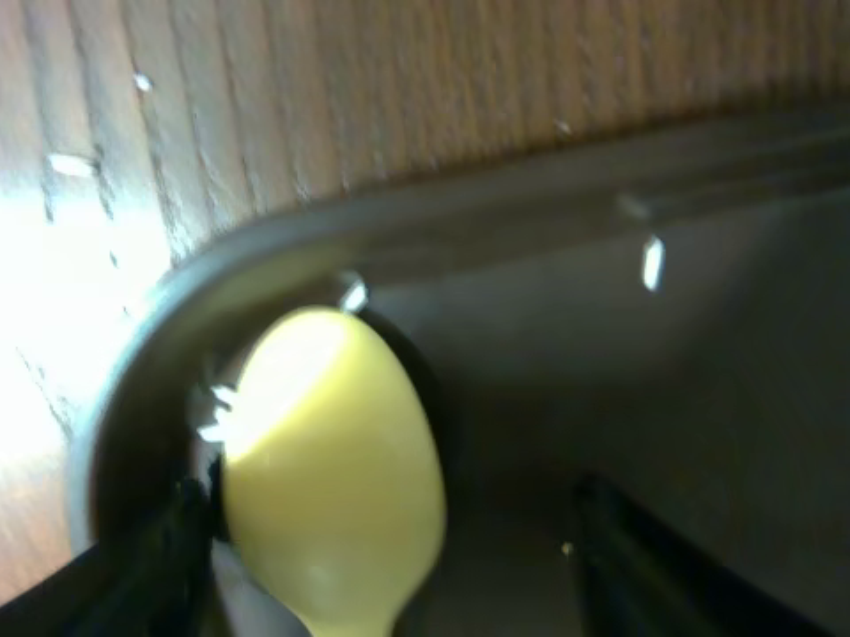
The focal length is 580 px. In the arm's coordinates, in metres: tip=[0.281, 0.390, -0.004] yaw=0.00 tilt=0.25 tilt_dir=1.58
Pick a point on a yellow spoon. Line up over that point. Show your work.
Yellow spoon: pixel (333, 469)
Going straight down, the gripper lands at: (375, 526)
Error right in the image ≈ -0.006 m
Error up in the image ≈ 0.013 m
Image right, in the arm's axes = (cos(yaw), sin(yaw)) = (cos(0.00), sin(0.00)) = (1.000, 0.000)
Image up, in the arm's axes = (-sin(yaw), cos(yaw)) = (0.000, 1.000)
Move = error right * image right + error up * image up = -0.006 * (1.000, 0.000) + 0.013 * (0.000, 1.000) = (-0.006, 0.013) m
New position = tip + move = (0.281, 0.390) + (-0.006, 0.013) = (0.275, 0.403) m
Distance to move = sqrt((-0.006)^2 + 0.013^2) = 0.014 m
Lined up already (within 0.02 m)? 0.014 < 0.02, so yes
